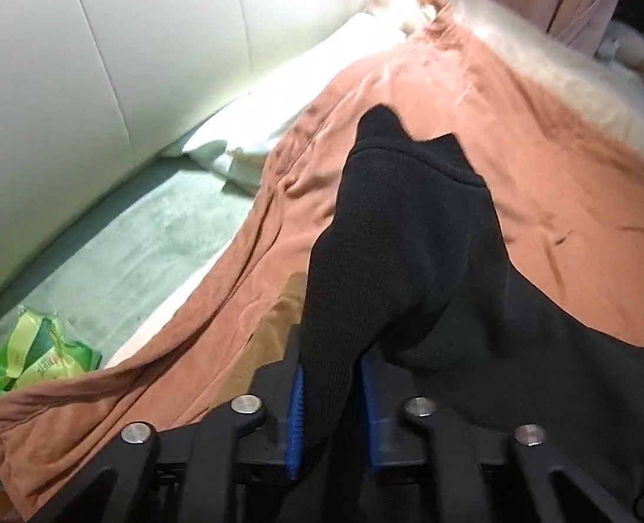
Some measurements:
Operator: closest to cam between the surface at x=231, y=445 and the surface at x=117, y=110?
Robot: the surface at x=231, y=445
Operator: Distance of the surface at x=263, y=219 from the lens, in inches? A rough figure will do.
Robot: 16 inches
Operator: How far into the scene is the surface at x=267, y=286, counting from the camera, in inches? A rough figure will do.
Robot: 14 inches
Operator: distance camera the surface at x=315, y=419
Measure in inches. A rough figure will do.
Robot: 4 inches
